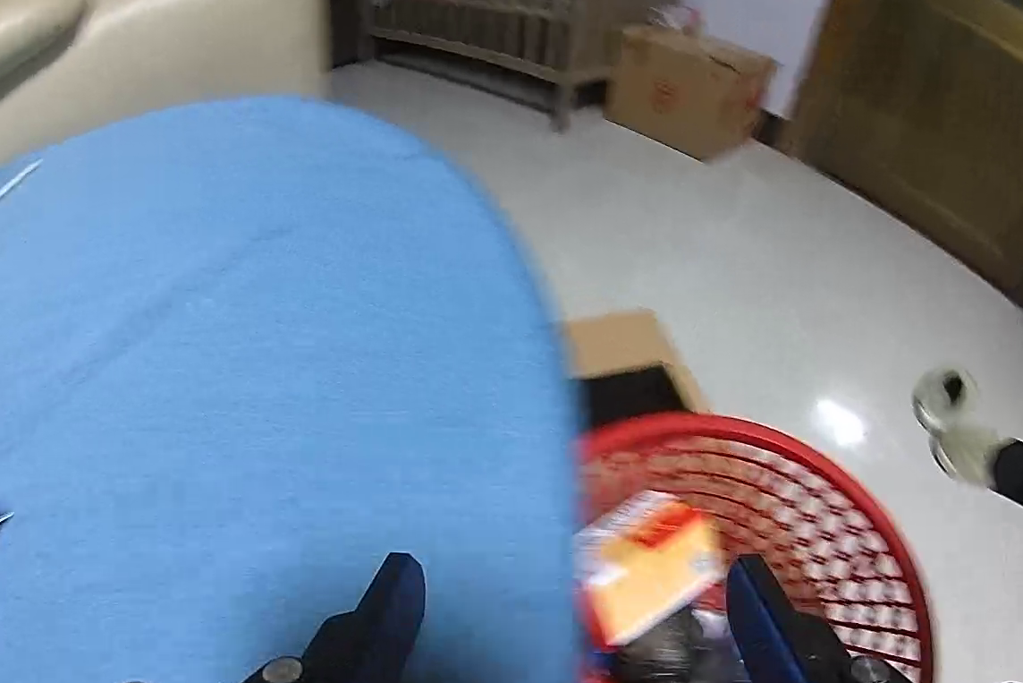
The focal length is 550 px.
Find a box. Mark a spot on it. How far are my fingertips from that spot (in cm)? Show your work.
Where the fingertips would meet: at (570, 563), depth ≈ 13.1 cm
Box: at (649, 577), depth ≈ 27.7 cm
Forward = object depth − fingertip depth = 27.7 − 13.1 = 14.6 cm
Right of the fingertips ≈ 4.1 cm
Down from the fingertips ≈ 4.7 cm
Straight-line distance = √(forward² + right² + down²) = √(14.6² + 4.1² + 4.7²) = 15.9 cm
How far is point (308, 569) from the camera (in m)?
0.175
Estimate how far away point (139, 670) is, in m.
0.138
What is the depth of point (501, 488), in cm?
20.6
